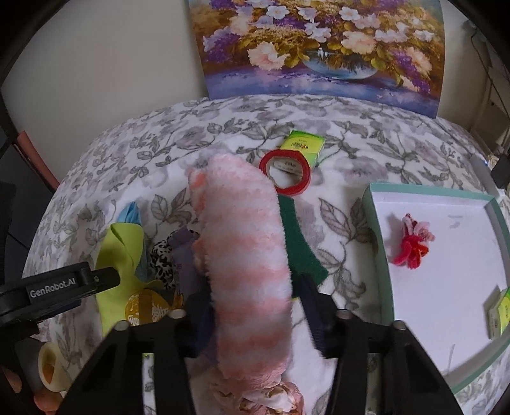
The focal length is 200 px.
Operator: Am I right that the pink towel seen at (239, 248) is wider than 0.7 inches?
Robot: Yes.
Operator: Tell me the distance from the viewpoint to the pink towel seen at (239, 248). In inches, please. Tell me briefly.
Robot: Depth: 4 inches.
